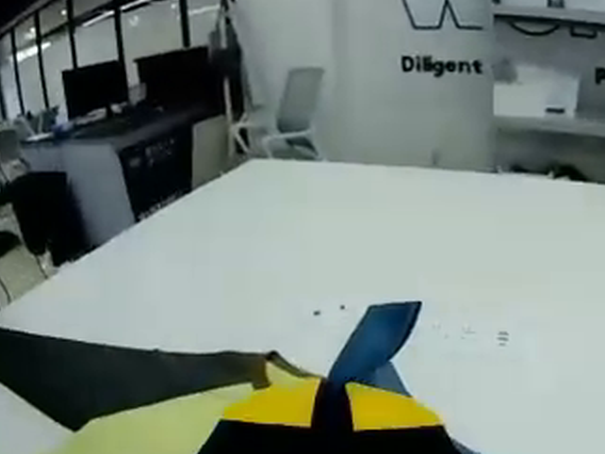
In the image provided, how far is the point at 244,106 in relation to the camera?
2626mm

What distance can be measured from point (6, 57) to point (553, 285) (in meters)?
7.435

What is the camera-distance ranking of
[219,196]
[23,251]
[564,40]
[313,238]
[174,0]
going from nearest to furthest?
[313,238]
[219,196]
[564,40]
[23,251]
[174,0]

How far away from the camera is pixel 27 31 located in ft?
14.685

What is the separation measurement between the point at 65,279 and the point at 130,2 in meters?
4.123

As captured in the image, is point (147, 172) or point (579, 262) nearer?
point (579, 262)

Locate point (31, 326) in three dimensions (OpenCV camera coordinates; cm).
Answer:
(-40.8, 15.6, 48.4)

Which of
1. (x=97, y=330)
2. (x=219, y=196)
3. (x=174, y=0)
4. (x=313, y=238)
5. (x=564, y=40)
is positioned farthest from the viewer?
(x=174, y=0)

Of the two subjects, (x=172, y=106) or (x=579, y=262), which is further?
(x=172, y=106)

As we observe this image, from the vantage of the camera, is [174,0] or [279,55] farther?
[174,0]

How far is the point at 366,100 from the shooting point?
8.483 ft

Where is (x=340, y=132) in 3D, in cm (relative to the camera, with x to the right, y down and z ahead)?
(25.7, -64.5, 266.8)

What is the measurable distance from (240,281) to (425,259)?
0.276m

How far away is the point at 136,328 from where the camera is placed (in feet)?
1.589

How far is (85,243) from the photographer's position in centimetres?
246.8

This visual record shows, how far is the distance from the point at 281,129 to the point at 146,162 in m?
0.839

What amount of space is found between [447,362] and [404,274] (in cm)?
18.0

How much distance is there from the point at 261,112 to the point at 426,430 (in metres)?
2.666

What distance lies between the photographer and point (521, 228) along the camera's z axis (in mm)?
626

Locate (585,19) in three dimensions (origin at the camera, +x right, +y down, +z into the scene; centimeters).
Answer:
(129.2, -93.5, 129.9)

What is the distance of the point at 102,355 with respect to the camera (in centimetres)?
43.5

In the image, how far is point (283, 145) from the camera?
2346mm

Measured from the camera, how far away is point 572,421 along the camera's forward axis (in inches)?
10.90
